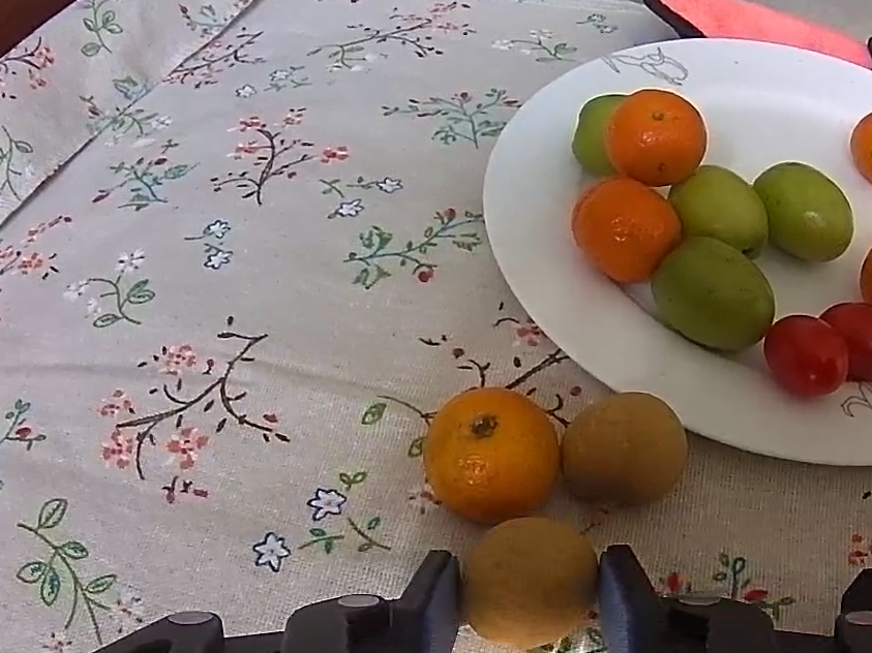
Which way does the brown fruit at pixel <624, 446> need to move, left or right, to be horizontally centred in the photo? Left.
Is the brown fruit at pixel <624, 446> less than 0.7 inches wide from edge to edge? No.
